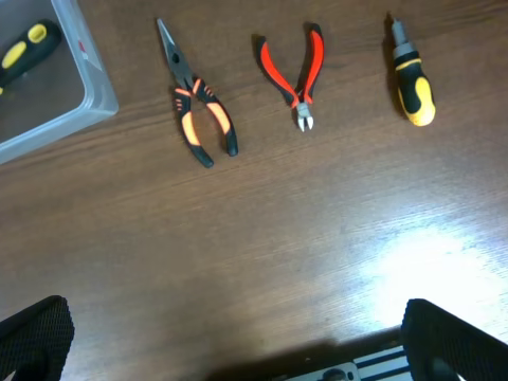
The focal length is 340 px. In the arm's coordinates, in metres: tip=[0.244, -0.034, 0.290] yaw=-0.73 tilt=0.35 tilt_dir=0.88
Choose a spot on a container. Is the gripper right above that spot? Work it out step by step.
Container: pixel (59, 100)
Where the gripper would land: (241, 199)
Gap right in the picture: about -0.208 m
Gap up in the picture: about 0.112 m
Picture right, in the arm's axes = (cos(yaw), sin(yaw)) = (cos(-0.73), sin(-0.73)) = (0.745, -0.667)
Picture up, in the arm's axes = (-sin(yaw), cos(yaw)) = (0.667, 0.745)
Move = gap right * picture right + gap up * picture up = -0.208 * (0.745, -0.667) + 0.112 * (0.667, 0.745) = (-0.080, 0.222) m
New position = tip + move = (0.244, -0.034) + (-0.080, 0.222) = (0.164, 0.188) m
Distance to move = sqrt((-0.080)^2 + 0.222^2) = 0.236 m
Lined up (within 0.02 m)? 0.236 >= 0.02, so no
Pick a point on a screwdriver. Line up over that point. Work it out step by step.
Screwdriver: pixel (416, 98)
Where the gripper would land: (241, 199)
Gap right in the picture: about 0.182 m
Gap up in the picture: about 0.110 m
Picture right, in the arm's axes = (cos(yaw), sin(yaw)) = (cos(-0.73), sin(-0.73)) = (0.745, -0.667)
Picture up, in the arm's axes = (-sin(yaw), cos(yaw)) = (0.667, 0.745)
Move = gap right * picture right + gap up * picture up = 0.182 * (0.745, -0.667) + 0.110 * (0.667, 0.745) = (0.209, -0.039) m
New position = tip + move = (0.244, -0.034) + (0.209, -0.039) = (0.453, -0.073) m
Distance to move = sqrt(0.209^2 + (-0.039)^2) = 0.213 m
Lined up to begin with (within 0.02 m)? 0.213 >= 0.02, so no
